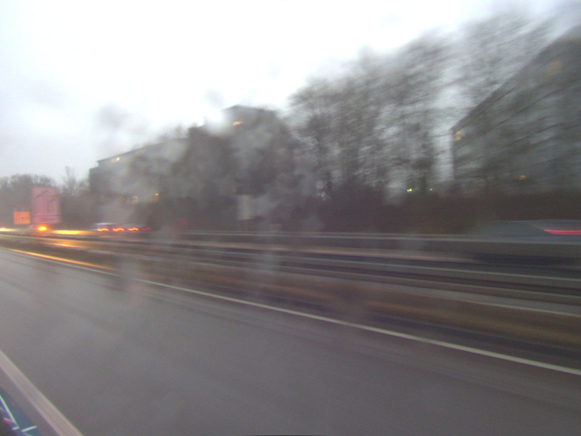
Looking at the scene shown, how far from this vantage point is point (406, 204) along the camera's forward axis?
2928cm

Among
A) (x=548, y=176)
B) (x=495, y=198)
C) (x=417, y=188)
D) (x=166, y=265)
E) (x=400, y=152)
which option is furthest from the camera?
(x=400, y=152)

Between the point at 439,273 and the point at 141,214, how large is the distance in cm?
5580

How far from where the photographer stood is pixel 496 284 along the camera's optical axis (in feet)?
16.3

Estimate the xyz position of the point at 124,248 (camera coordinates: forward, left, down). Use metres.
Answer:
(12.38, 5.70, 1.03)

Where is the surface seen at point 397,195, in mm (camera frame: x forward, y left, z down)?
(25059, -7324, -1485)

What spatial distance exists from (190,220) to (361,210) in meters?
20.7

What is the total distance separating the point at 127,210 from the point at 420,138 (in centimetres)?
5182

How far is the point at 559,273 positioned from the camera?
5.02 m

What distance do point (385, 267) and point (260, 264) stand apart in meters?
2.88

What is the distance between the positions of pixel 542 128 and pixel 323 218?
585 inches

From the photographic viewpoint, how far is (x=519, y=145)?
981 inches

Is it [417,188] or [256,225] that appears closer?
[417,188]

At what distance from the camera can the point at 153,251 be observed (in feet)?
36.1

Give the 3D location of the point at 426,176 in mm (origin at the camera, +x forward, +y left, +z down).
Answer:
(25987, -9697, -2896)

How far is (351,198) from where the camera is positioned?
29.6 m

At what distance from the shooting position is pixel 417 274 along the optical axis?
224 inches

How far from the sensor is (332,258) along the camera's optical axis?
24.9ft

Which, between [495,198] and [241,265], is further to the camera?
[495,198]

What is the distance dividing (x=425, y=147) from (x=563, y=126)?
775cm

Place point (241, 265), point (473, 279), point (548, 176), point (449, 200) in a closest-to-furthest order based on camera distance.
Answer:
1. point (473, 279)
2. point (241, 265)
3. point (548, 176)
4. point (449, 200)

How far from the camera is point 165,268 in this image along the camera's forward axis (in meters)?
11.4

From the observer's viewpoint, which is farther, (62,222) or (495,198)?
(495,198)
